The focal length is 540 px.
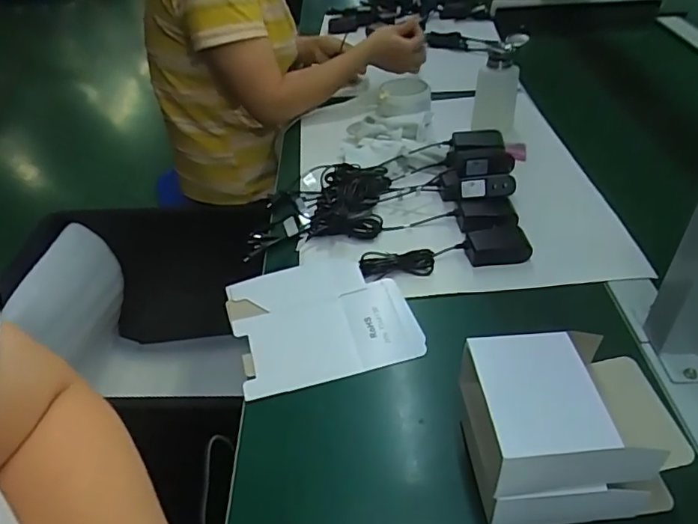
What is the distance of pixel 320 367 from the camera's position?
541 mm

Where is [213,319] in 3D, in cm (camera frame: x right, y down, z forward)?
(-26.3, 11.1, 103.8)

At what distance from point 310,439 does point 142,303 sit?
0.648 metres

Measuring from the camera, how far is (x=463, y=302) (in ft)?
1.992

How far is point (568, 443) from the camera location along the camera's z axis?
1.157ft

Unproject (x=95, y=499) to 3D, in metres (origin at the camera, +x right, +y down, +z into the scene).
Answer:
(-0.118, 0.110, 0.249)

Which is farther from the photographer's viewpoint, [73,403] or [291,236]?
[291,236]

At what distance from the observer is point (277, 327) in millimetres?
581

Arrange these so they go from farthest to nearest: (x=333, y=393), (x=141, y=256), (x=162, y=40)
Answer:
(x=141, y=256) → (x=162, y=40) → (x=333, y=393)

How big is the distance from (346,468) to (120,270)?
2.271 feet

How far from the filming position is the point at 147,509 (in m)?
0.259

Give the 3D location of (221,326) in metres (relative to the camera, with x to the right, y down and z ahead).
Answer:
(-0.250, 0.127, 1.051)

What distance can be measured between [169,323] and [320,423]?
0.644 m

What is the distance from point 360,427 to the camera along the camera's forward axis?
0.499 meters

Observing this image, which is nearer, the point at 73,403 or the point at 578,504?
the point at 73,403

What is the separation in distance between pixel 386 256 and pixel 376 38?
1.598 ft

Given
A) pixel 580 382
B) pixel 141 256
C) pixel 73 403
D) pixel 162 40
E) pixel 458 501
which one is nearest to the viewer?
pixel 73 403

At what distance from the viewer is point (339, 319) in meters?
0.586

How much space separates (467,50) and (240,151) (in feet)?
1.775

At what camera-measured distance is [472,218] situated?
27.03 inches

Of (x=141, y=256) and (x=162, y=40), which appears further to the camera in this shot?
(x=141, y=256)

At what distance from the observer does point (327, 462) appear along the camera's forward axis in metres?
0.482

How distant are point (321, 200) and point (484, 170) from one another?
8.77 inches
